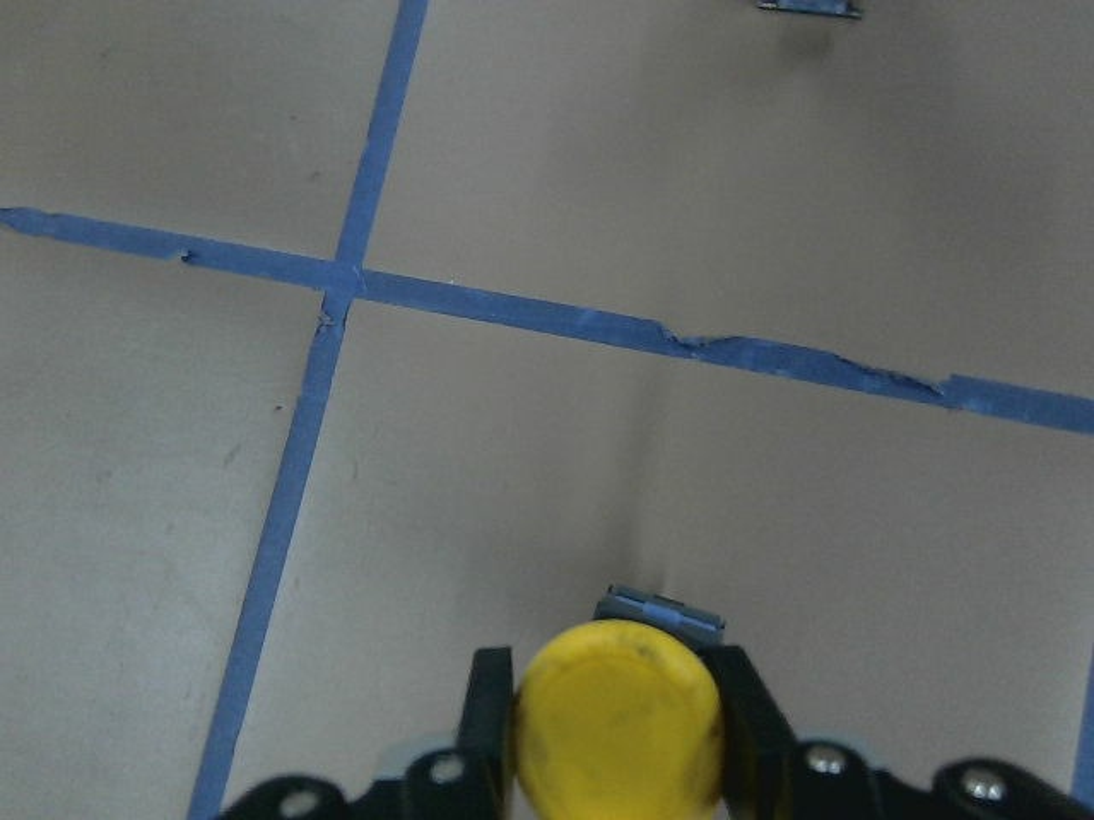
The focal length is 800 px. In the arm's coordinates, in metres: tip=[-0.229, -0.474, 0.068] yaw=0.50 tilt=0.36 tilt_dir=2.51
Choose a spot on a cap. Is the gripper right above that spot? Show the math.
Cap: at (616, 716)
Where the gripper would land: (608, 696)
Offset right in the image ~ 0.003 m
Offset up in the image ~ -0.001 m
Image right, in the arm's axes = (cos(yaw), sin(yaw)) = (cos(0.50), sin(0.50)) = (0.878, 0.479)
Image up, in the arm's axes = (-sin(yaw), cos(yaw)) = (-0.479, 0.878)
Move = offset right * image right + offset up * image up = 0.003 * (0.878, 0.479) + (-0.001) * (-0.479, 0.878) = (0.003, 0.001) m
Target = tip + move = (-0.229, -0.474) + (0.003, 0.001) = (-0.226, -0.473) m
Length of the move = sqrt(0.003**2 + 0.001**2) = 0.003 m
Lined up (within 0.02 m)? 0.003 < 0.02, so yes
